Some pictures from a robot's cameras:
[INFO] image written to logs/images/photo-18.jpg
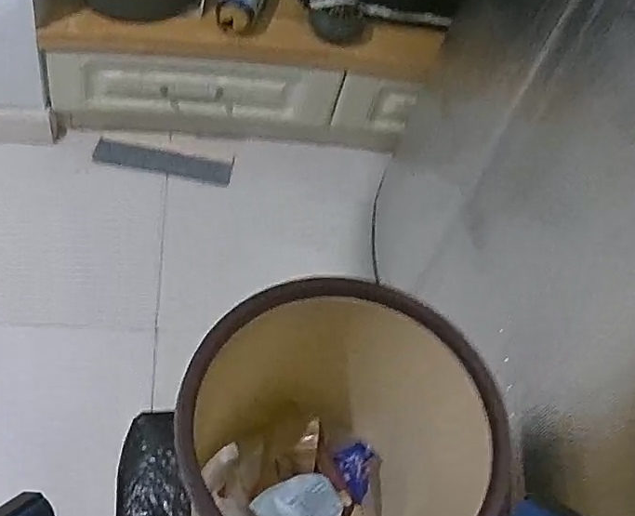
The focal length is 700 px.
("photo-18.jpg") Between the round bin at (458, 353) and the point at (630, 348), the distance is 5.4 in.
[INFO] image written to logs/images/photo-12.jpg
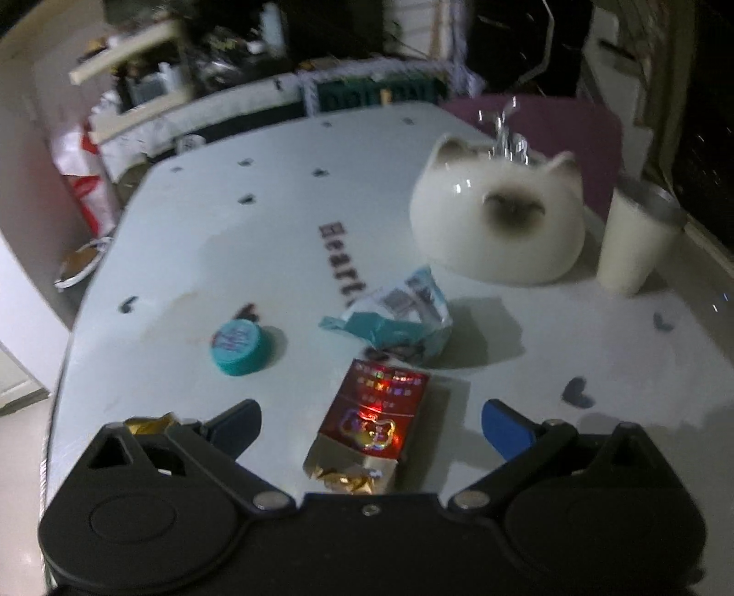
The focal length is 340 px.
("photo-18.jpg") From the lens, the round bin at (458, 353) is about 21.1 in away.
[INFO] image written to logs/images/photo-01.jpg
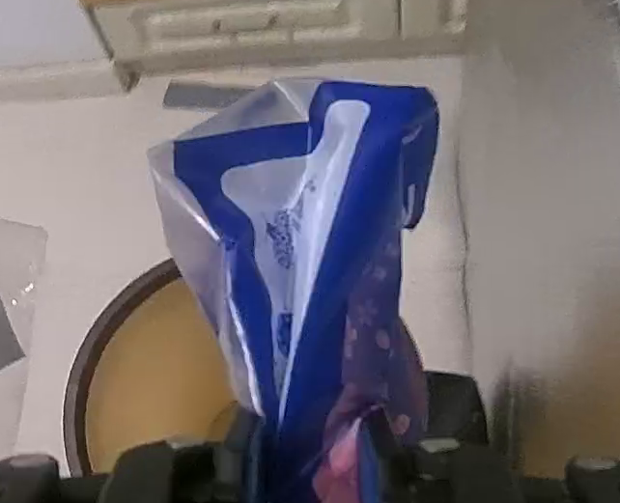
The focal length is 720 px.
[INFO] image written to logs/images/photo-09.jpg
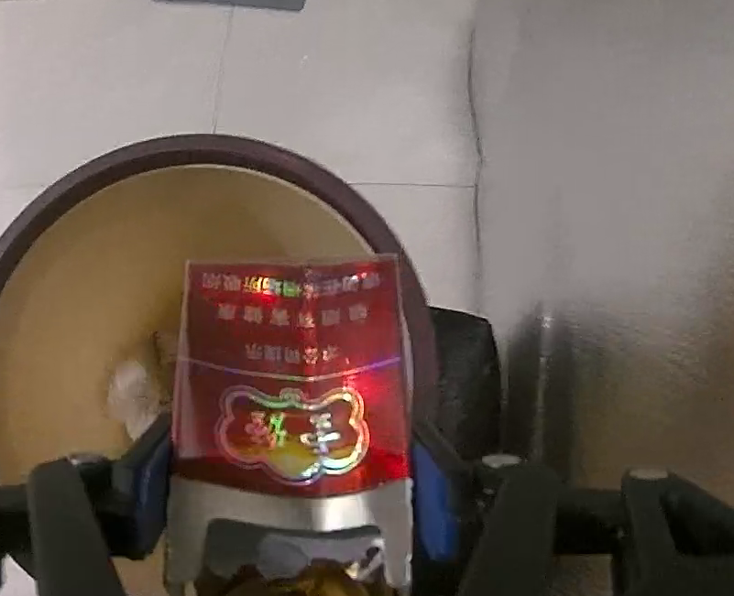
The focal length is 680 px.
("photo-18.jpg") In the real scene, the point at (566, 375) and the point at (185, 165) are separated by 32.8 in, point to point.
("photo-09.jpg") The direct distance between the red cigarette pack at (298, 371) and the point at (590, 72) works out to 10.4 in.
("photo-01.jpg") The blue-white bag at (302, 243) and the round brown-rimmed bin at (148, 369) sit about 17.6 in from each other.
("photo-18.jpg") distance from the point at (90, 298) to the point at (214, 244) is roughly 8.8 in
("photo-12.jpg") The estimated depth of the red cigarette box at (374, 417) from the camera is 7.9 in.
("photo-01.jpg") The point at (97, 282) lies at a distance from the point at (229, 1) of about 19.2 in.
